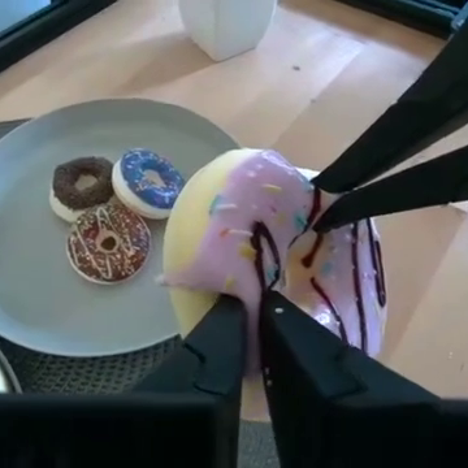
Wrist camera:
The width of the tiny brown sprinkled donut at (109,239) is 4.7 cm.
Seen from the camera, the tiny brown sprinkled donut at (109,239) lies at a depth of 24.7 cm.
